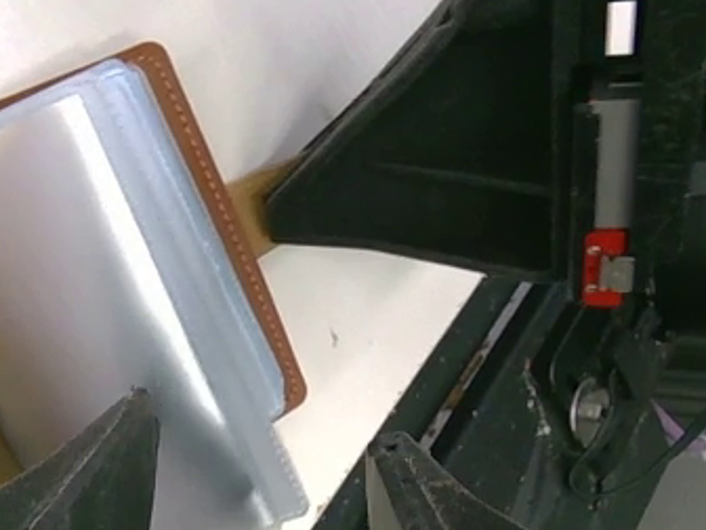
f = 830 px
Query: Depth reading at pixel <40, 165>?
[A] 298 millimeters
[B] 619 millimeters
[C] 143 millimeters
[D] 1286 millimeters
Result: C
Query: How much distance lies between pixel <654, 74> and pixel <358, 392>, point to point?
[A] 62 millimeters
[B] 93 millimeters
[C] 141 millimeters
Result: C
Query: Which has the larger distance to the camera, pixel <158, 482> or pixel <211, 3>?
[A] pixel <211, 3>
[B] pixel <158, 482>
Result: A
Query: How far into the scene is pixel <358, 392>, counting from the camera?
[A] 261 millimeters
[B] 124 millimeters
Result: A
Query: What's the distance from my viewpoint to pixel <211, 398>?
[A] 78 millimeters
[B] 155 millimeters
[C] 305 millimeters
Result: B
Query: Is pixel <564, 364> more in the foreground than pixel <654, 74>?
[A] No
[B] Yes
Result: A
